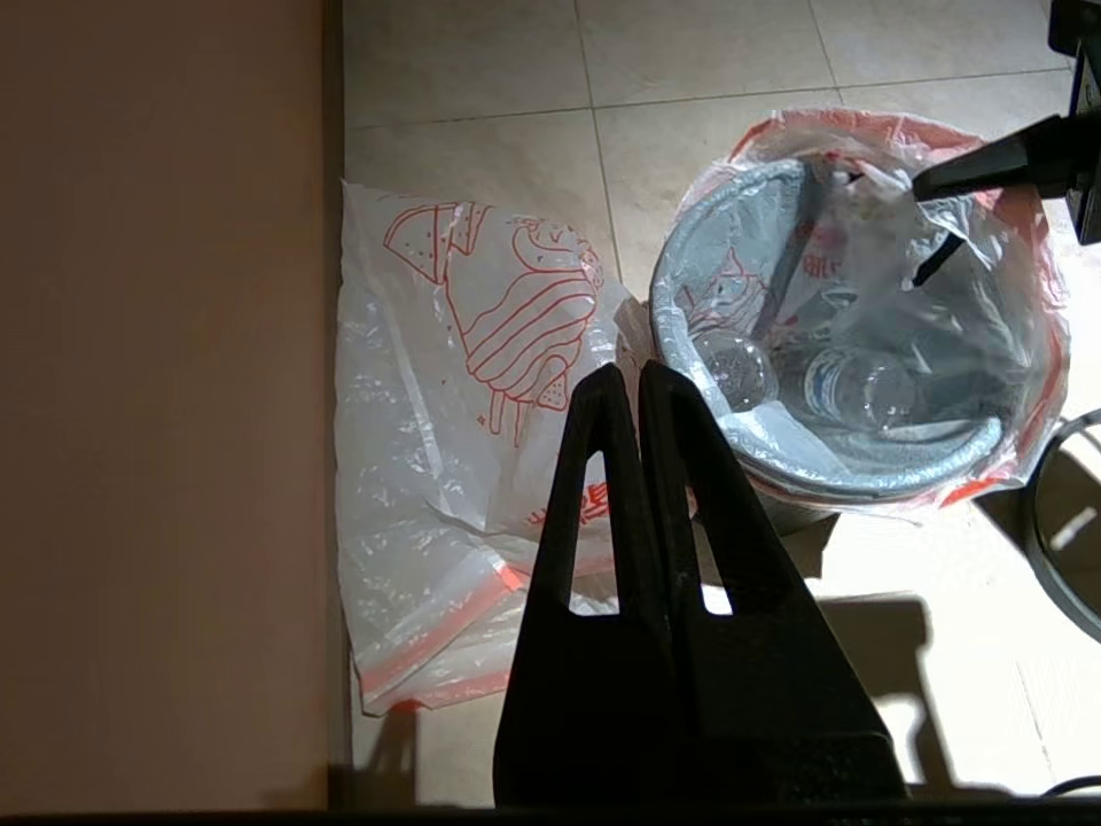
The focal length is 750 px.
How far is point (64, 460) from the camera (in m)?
0.254
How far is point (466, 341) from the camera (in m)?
0.651
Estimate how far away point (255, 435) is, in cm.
45.2
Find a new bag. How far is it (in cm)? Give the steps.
Location: (475, 380)
Opposite edges: (475, 698), (499, 208)
Size in pixels = sqrt((499 - 475)**2 + (698 - 208)**2) = 491 px
Real size ~ 42.0 cm
Depth = focal length * real size / size in pixels = 750 * 42.0 / 491 = 64.2 cm
